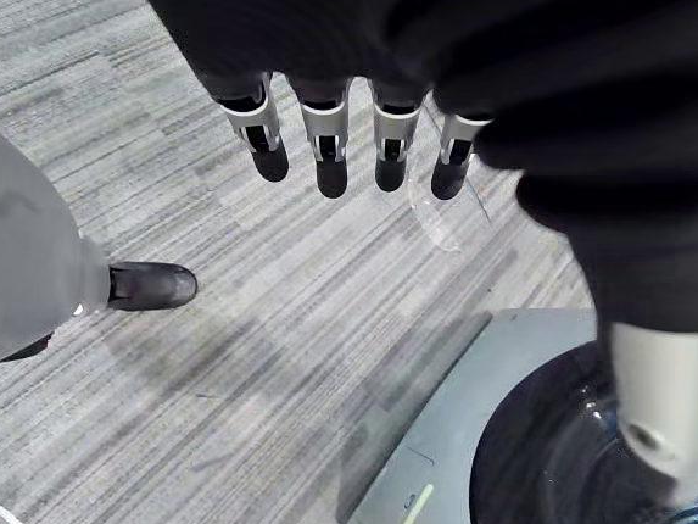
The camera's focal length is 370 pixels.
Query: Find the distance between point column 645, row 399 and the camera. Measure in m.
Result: Roughly 0.049 m
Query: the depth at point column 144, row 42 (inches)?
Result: Roughly 23.1 in
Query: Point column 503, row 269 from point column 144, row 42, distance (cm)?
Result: Roughly 80.0 cm
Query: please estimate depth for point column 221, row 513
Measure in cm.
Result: Roughly 53.6 cm
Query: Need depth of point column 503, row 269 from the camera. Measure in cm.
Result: Roughly 82.9 cm
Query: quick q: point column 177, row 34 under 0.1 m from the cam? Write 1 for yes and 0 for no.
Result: 1
